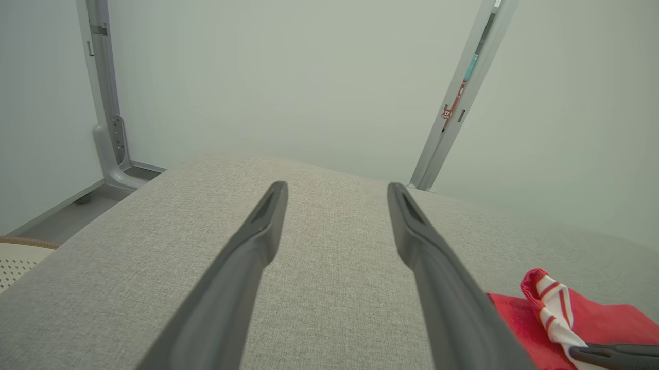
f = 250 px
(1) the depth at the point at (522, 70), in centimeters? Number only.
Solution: 63.7
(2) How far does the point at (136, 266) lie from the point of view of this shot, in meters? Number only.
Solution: 0.234
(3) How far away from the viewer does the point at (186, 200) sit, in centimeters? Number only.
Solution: 33.0
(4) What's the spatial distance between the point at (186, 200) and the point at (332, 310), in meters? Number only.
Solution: 0.236
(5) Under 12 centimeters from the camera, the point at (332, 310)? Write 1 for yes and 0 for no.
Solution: 0
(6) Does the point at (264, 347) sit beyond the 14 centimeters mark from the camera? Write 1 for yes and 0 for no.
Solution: 1
